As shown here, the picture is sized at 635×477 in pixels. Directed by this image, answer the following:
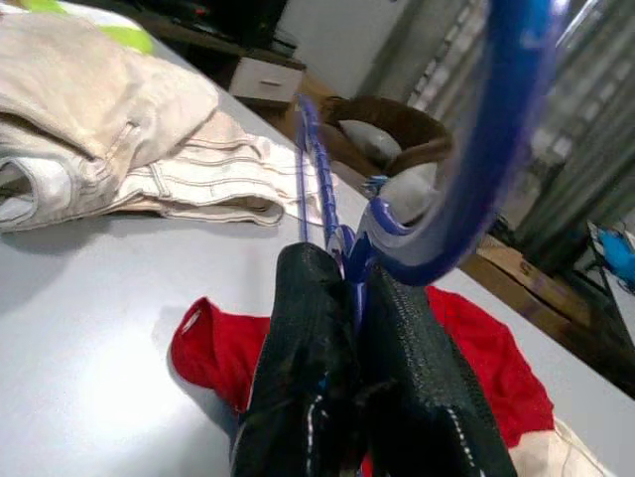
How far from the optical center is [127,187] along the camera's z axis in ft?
1.328

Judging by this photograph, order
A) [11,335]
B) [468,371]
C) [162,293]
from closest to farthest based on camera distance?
[468,371]
[11,335]
[162,293]

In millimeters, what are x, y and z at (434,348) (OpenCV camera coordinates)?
(18, 17, 62)

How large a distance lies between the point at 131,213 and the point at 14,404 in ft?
0.681

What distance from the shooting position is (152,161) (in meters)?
0.452

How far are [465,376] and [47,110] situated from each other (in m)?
0.413

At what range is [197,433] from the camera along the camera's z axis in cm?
26.1

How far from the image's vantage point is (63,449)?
221 mm

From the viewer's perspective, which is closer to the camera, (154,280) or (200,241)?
(154,280)

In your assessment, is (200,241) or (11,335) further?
(200,241)

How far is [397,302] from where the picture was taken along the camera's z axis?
0.068m

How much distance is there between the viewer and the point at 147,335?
29.8cm

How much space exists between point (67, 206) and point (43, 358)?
0.431 ft

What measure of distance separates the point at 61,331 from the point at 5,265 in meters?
0.069

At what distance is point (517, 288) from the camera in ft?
4.091

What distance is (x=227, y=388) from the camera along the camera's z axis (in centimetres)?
29.2

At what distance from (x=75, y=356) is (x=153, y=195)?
0.664ft

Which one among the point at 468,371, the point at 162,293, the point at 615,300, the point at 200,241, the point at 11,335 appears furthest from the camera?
the point at 615,300

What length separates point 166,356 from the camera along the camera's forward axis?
0.292m

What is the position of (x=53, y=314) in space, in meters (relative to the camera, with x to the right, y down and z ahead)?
(-0.184, 0.053, 0.277)

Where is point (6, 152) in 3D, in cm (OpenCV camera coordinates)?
(-22.6, -6.2, 28.8)

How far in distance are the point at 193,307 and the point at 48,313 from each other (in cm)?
10.1

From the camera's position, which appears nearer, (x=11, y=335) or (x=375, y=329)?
(x=375, y=329)
